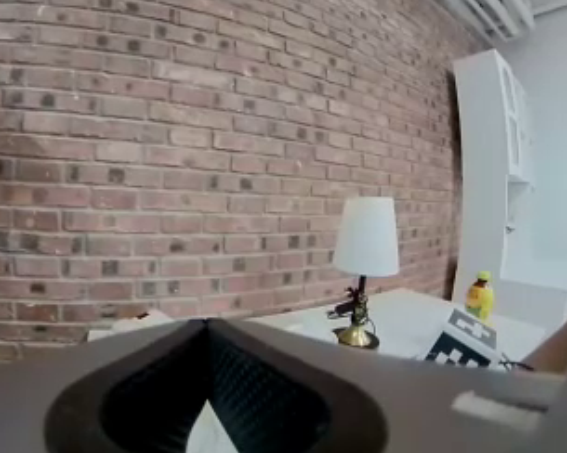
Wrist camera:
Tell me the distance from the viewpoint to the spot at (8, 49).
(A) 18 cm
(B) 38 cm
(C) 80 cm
B
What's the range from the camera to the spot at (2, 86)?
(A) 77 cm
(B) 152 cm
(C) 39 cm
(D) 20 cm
C
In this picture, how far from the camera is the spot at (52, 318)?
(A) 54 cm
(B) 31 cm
A
